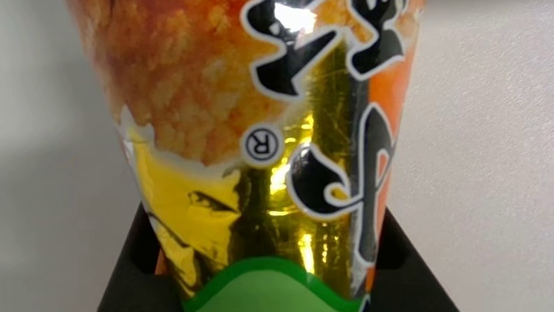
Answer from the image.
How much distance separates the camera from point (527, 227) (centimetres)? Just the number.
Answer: 12
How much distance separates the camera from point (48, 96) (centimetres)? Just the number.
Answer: 14
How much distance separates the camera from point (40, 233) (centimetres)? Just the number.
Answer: 14
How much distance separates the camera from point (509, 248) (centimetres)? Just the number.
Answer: 12
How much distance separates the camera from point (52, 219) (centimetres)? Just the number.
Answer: 14
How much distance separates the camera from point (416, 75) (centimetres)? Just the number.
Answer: 13
